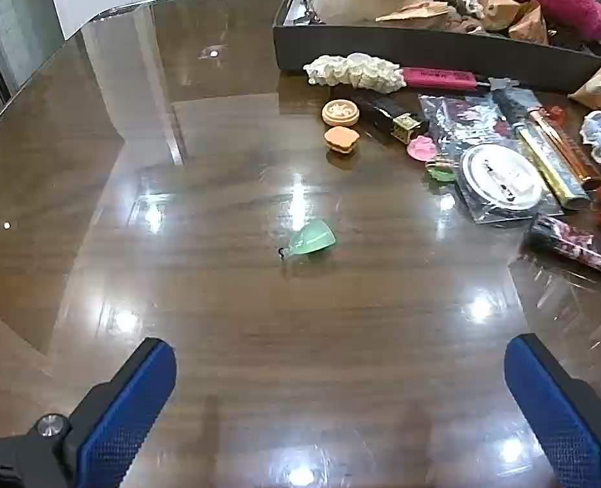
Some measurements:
What's the depth of the spot at pixel (224, 186) in this frame, in cm? Answer: approx. 23 cm
Camera-to-spot at pixel (487, 254) range, in cm? Answer: approx. 19 cm
Is the spot at pixel (368, 233) farther from the camera than the spot at pixel (26, 187), or is it the other way around? Answer: the spot at pixel (26, 187)
Tell me how far into the scene the spot at pixel (279, 292) sits, measured from the camera. (Unit: cm) Answer: approx. 18 cm
Does the spot at pixel (553, 213) sit beyond the 42 cm mark from the camera? Answer: no
What depth would a depth sensor at the camera report for the spot at pixel (354, 221), in cm? Answer: approx. 21 cm
